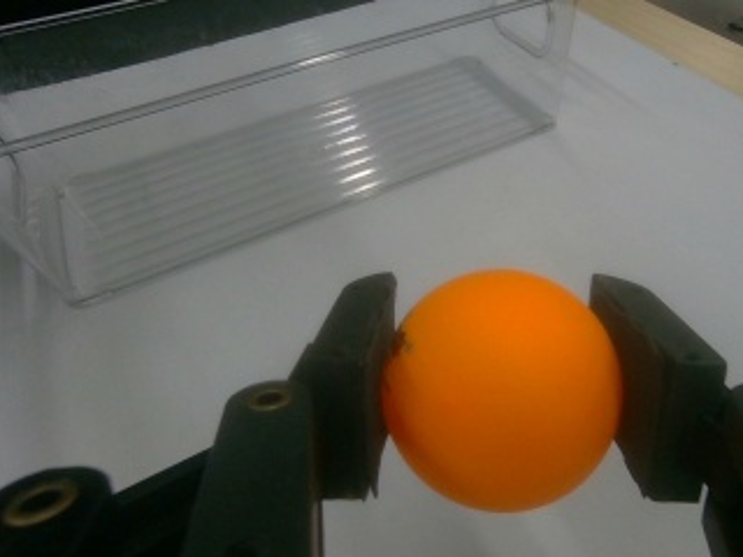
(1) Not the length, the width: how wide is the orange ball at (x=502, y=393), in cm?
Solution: 3 cm
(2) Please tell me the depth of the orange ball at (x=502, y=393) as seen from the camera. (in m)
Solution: 0.07 m
